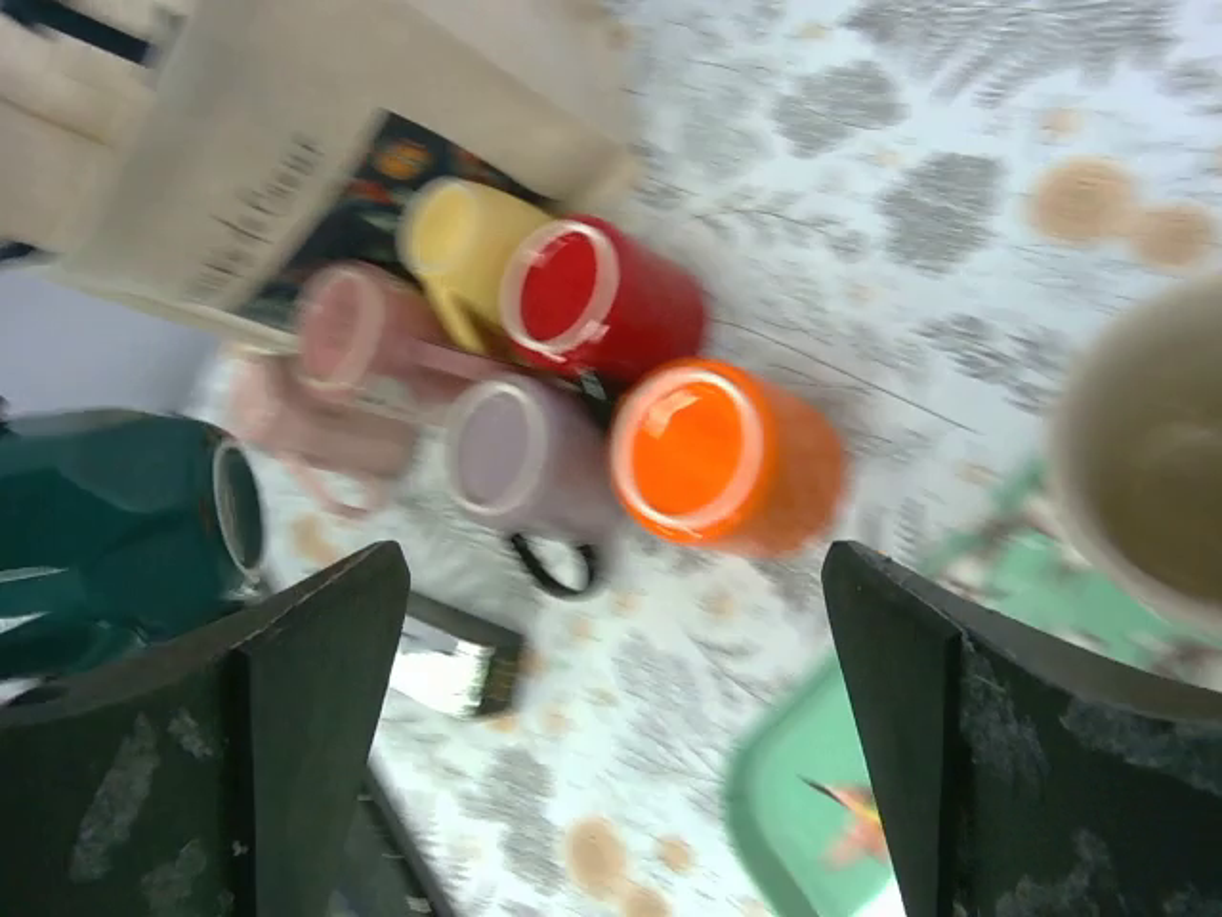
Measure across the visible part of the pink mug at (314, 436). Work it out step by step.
Actual size ≈ 12.8 cm
Edges: (232, 393), (396, 479)
Size in pixels = √((396 - 232)² + (479 - 393)²) = 185 px
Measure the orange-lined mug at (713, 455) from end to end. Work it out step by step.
Actual size ≈ 11.4 cm
Edges: (612, 430), (842, 488)
Size in pixels = √((842 - 612)² + (488 - 430)²) = 237 px
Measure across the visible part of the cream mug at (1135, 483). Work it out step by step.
Actual size ≈ 7.4 cm
Edges: (1135, 308), (1135, 597)
Size in pixels = 597 - 308 = 289 px
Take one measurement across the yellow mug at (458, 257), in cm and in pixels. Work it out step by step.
Actual size ≈ 7.5 cm
Edges: (434, 308), (492, 187)
Size in pixels = √((492 - 434)² + (308 - 187)²) = 134 px
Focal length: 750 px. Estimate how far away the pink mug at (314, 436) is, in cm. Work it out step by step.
Distance from the camera = focal length × actual size / size in pixels = 750 × 12.8 / 185 = 51.9 cm
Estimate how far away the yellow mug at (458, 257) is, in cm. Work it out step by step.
Distance from the camera = focal length × actual size / size in pixels = 750 × 7.5 / 134 = 42.0 cm
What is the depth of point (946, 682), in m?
0.094
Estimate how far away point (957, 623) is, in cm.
9.8
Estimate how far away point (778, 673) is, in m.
0.377
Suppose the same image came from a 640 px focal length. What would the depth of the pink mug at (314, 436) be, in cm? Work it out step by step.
Distance from the camera = focal length × actual size / size in pixels = 640 × 12.8 / 185 = 44.3 cm
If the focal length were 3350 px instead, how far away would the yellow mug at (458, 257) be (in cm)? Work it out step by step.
Distance from the camera = focal length × actual size / size in pixels = 3350 × 7.5 / 134 = 187.5 cm
